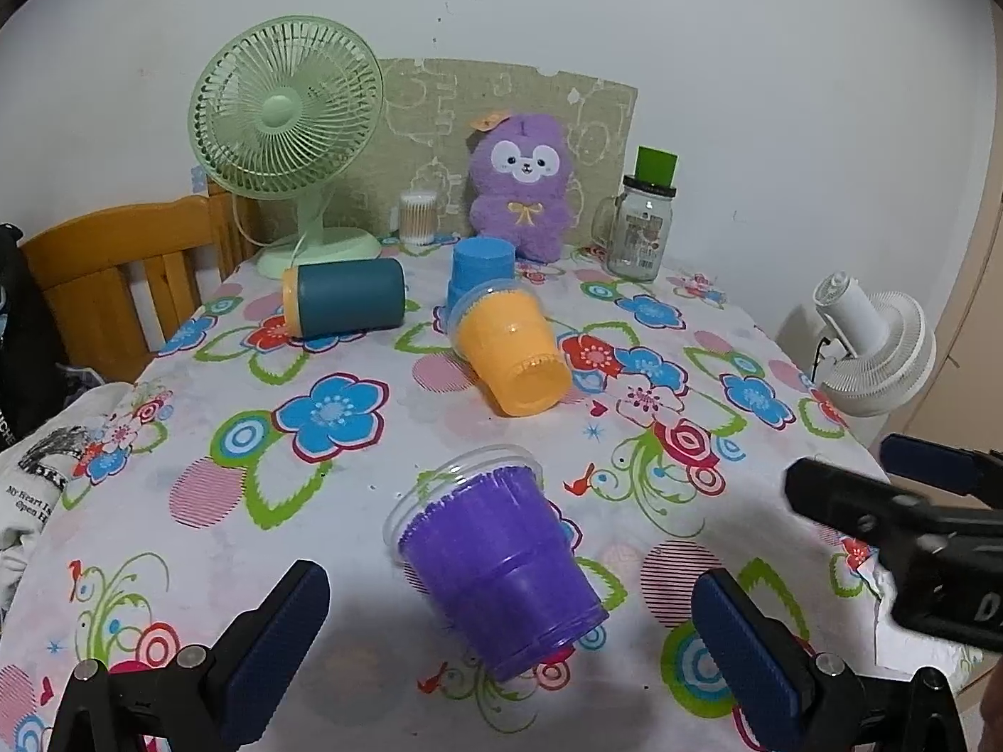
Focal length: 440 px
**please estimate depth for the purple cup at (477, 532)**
157 mm

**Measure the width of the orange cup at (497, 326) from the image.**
60 mm

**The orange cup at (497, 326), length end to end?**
99 mm

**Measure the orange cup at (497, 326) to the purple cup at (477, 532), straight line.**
171 mm

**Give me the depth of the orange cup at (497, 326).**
288 mm

